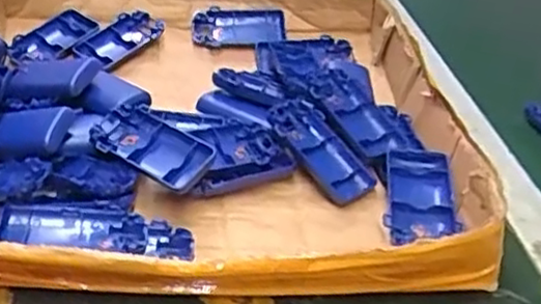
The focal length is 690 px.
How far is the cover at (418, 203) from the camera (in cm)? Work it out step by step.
Edge pixels: (412, 149), (412, 242)
Actual span ≈ 6.8 cm
Apparent span = 242 - 149 = 93 px
Depth = focal length * actual span / apparent span = 690 * 6.8 / 93 = 50.5 cm
